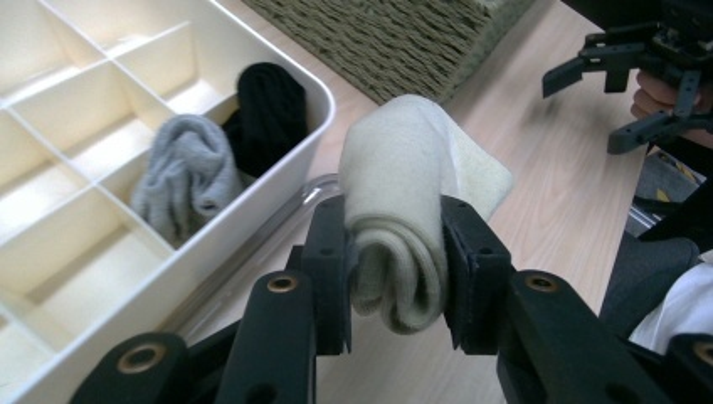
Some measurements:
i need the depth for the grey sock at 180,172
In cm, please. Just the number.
17.1
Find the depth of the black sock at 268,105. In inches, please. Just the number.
7.7
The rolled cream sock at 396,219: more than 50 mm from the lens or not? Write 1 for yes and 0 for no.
1
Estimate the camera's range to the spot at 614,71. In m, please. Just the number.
0.326
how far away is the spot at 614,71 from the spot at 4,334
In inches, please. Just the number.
18.5
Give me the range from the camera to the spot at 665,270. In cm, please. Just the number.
38.1
